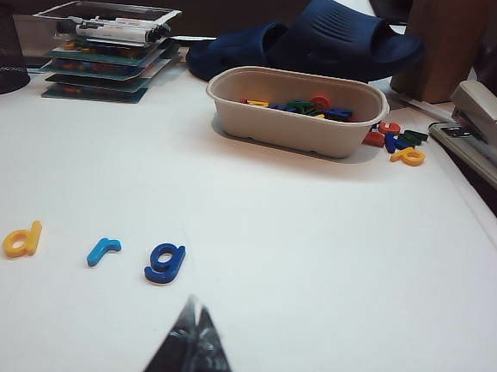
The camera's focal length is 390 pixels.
If I drag the blue slipper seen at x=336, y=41 straight away from the stapler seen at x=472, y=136, which way does it move in the image, right or left?
Answer: left
Is the x-value of the stapler larger than that of the blue slipper in the image?
Answer: yes
With a gradient filter shading the upper part of the frame, which of the stapler or the blue slipper receives heavier shading?
Answer: the blue slipper
